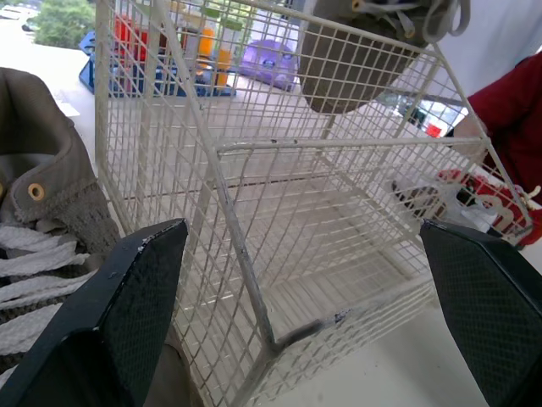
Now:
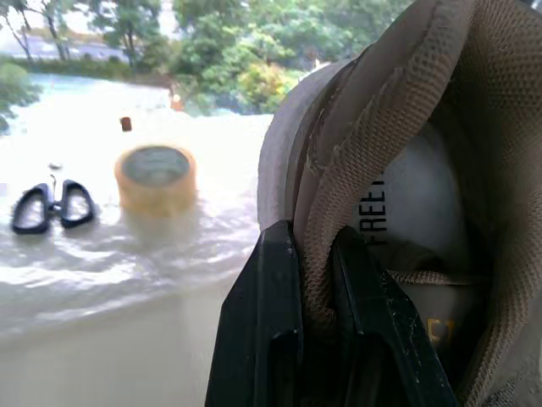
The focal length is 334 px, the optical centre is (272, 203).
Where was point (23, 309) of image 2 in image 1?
out of view
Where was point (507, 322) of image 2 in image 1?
moved
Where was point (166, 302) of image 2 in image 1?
out of view
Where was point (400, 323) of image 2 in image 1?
on the gripper
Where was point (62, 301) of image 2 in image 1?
out of view
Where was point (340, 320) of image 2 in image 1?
on the gripper
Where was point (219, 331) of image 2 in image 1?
on the gripper
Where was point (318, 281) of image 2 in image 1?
moved
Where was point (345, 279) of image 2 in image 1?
on the gripper
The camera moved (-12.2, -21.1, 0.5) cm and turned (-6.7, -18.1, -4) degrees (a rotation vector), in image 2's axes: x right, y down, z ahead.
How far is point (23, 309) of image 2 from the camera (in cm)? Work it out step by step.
In image 1: out of view, so can't triangulate
Estimated depth ≈ 27.7 cm
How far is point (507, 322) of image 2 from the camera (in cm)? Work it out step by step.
In image 1: it moved, so can't triangulate
Estimated depth ≈ 7.3 cm
